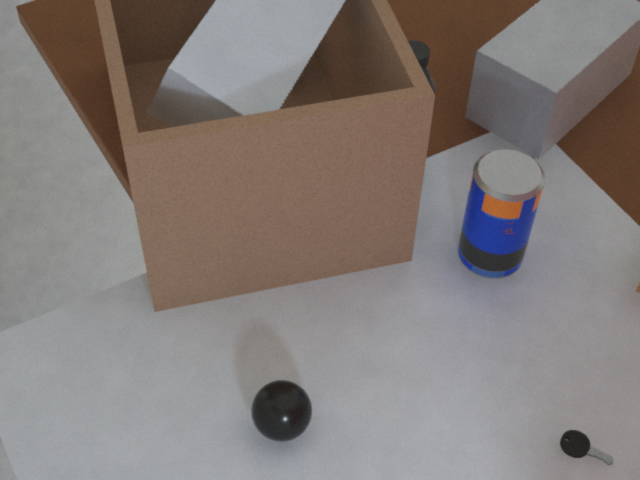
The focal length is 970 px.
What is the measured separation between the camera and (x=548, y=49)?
1048 mm

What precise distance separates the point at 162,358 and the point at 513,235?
347 mm

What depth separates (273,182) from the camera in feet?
2.76

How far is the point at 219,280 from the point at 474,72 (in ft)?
1.23

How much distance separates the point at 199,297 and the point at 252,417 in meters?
0.15

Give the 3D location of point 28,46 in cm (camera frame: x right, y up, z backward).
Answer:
(-70.5, 46.8, -235.6)

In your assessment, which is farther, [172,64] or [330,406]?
[330,406]

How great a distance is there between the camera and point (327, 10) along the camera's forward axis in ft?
2.92

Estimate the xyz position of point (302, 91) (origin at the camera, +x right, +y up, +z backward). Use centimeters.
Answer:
(-2.0, 17.4, -113.9)

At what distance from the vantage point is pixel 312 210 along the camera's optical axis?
88.3cm

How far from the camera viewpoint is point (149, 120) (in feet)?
3.62

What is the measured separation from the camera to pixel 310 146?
0.82 metres

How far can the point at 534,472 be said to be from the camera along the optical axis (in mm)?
833

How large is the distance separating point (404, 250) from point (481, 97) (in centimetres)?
22.6

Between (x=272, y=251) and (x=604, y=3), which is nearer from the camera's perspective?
(x=272, y=251)

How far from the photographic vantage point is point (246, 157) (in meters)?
0.81

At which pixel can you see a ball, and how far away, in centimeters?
(281, 410), 81.2 centimeters

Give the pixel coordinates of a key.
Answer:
(581,447)

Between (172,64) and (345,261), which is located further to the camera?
(345,261)
